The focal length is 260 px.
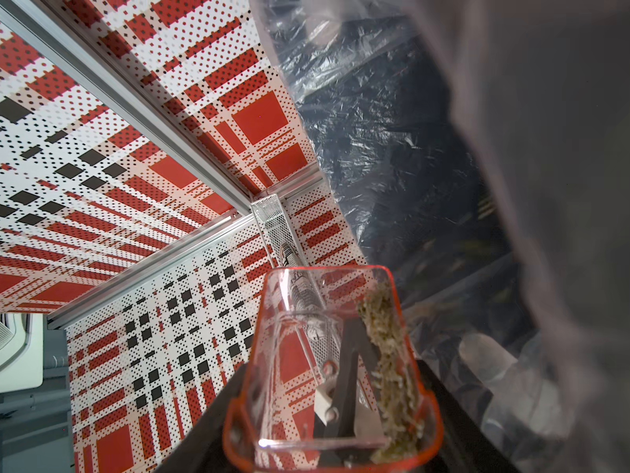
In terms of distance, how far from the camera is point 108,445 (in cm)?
53.8

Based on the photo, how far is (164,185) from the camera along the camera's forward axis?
447 millimetres

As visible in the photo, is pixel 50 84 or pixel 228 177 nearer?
pixel 50 84

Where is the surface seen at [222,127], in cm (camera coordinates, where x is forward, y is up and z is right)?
(40.7, 15.4, -13.8)

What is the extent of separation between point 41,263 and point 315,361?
601mm

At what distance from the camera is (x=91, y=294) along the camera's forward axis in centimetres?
60.6

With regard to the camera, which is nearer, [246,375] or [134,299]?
[246,375]

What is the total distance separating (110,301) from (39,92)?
1.545ft

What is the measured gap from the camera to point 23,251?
0.44m

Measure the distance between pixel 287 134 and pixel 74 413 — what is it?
0.68 meters

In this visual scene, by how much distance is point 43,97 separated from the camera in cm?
28.8

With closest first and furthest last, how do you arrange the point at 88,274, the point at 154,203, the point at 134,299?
the point at 154,203 → the point at 88,274 → the point at 134,299

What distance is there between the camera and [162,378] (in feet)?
1.81

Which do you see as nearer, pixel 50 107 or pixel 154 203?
pixel 50 107

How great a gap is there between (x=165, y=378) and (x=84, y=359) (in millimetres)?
202

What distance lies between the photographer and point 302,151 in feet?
1.75

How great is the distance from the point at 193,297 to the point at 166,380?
0.15m

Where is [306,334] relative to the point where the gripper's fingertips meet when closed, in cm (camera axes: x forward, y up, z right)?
(0.3, 1.5, -0.9)

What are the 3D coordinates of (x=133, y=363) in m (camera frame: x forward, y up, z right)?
(0.574, -0.245, -0.374)

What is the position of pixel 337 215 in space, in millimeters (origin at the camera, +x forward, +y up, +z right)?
(550, 41, 50)

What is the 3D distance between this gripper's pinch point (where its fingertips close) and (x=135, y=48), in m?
0.36

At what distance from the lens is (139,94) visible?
30.0 centimetres

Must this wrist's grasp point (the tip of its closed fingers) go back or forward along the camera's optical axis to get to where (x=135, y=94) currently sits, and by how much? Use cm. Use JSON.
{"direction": "forward", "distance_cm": 19.9}

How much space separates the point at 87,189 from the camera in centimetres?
39.6

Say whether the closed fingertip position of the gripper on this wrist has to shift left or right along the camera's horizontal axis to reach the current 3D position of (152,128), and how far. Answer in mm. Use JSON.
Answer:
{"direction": "left", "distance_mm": 201}

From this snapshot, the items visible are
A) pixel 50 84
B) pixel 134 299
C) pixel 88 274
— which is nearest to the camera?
pixel 50 84

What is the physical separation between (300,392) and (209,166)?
1.295 ft
